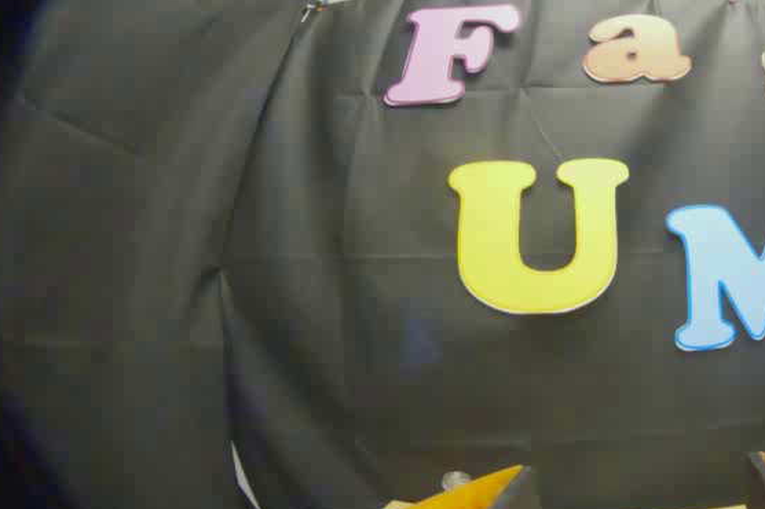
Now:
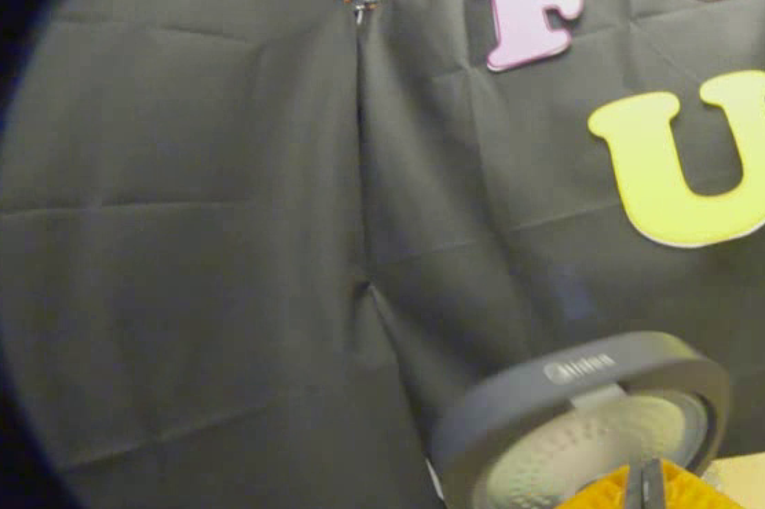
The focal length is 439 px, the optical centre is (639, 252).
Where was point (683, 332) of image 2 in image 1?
[490, 389]
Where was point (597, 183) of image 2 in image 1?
[441, 234]
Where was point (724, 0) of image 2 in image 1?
[614, 85]
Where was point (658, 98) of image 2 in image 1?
[518, 167]
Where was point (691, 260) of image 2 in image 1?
[509, 325]
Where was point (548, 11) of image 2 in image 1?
[455, 60]
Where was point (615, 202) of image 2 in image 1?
[451, 255]
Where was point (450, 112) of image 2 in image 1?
[340, 133]
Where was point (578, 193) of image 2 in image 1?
[422, 238]
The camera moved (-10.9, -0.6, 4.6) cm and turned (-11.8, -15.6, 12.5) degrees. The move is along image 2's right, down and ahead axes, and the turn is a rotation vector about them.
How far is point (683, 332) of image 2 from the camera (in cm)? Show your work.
In image 1: (490, 389)
Lens distortion: too large to triangulate
Depth ~ 79.4 cm
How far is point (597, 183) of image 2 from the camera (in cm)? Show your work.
In image 1: (441, 234)
Lens distortion: too large to triangulate
Depth ~ 81.9 cm
